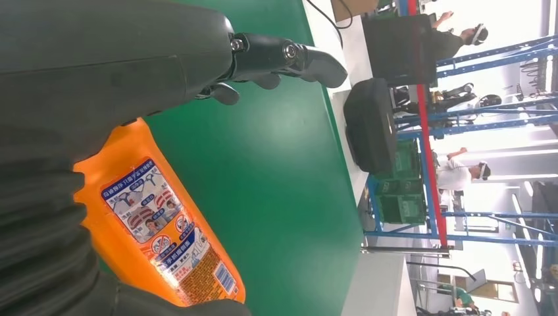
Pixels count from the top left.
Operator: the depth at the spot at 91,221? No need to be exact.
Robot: 0.19 m.
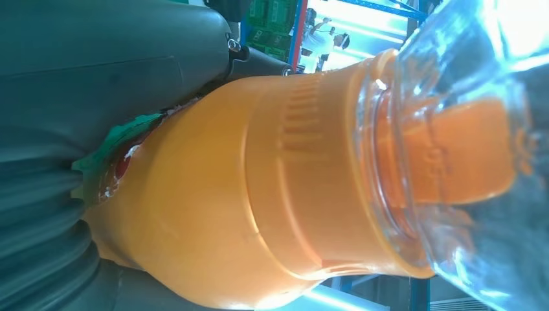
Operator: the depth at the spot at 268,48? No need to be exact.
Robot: 2.64 m.
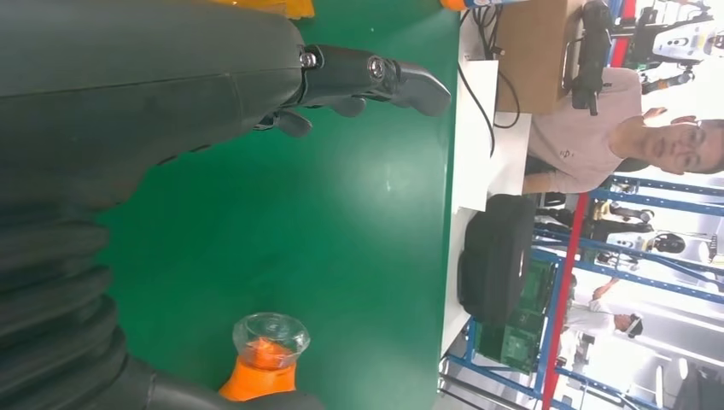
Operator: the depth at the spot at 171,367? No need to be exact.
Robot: 0.26 m.
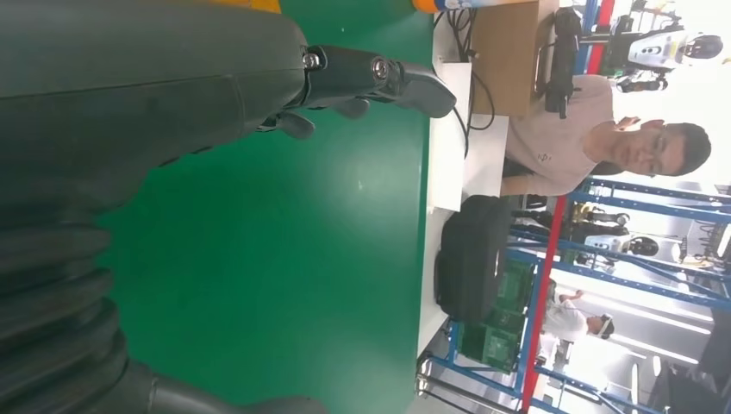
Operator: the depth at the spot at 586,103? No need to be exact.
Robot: 1.12 m.
